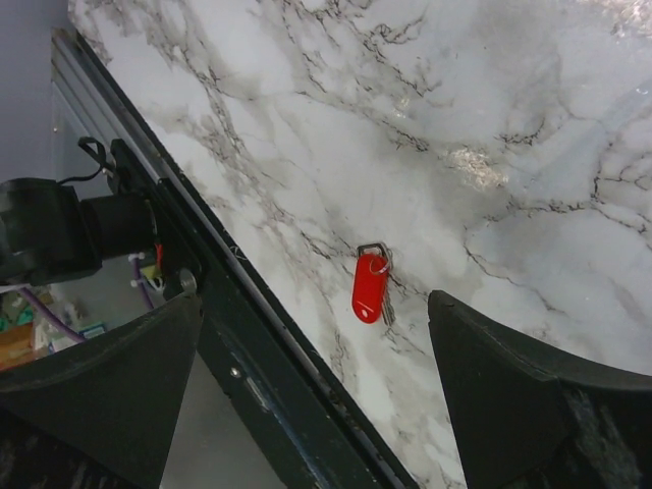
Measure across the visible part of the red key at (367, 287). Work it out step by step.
Actual size ≈ 2.2 cm
Opposite edges: (353, 285), (386, 291)
Apparent size = √((386 - 353)² + (291 - 285)²) = 34 px
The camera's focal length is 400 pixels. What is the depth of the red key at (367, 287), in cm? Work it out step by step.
Distance = focal length × actual size / apparent size = 400 × 2.2 / 34 = 25.9 cm
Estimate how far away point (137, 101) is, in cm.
40.1
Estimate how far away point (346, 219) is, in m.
0.253
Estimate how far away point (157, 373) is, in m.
0.110
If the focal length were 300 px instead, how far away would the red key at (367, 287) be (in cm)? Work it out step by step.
Distance = focal length × actual size / apparent size = 300 × 2.2 / 34 = 19.4 cm
